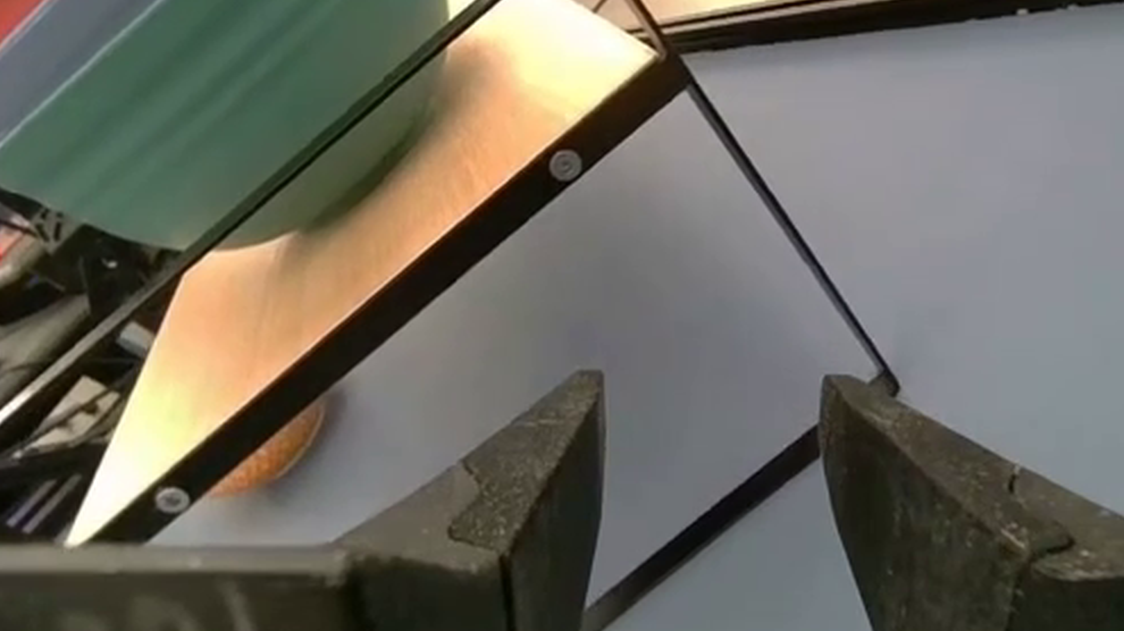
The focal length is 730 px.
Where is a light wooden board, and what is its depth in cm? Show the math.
Location: (539, 60)
Edges: (126, 412), (595, 18)
Size in the image = √((595 - 126)² + (412 - 18)²) = 613 px
True size ≈ 20.5 cm
Depth = focal length · true size / size in the image = 730 · 20.5 / 613 = 24.4 cm
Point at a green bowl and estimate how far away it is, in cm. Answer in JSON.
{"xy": [307, 5], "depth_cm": 18.8}
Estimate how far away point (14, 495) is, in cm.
73.7
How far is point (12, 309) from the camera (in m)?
1.220
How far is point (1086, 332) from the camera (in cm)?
23.8
